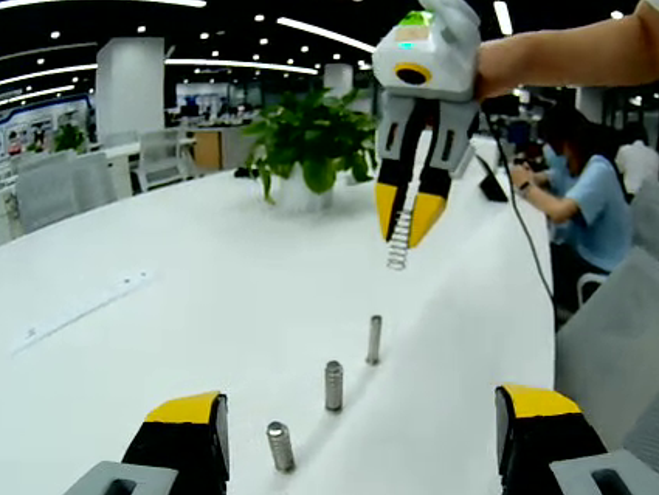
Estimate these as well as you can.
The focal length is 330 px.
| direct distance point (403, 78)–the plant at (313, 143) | 0.476 m. |
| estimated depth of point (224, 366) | 0.326 m. |
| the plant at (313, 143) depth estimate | 0.677 m. |
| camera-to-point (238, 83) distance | 5.762 m. |
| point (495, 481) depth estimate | 0.190 m. |
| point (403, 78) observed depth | 0.220 m. |
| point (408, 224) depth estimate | 0.269 m. |
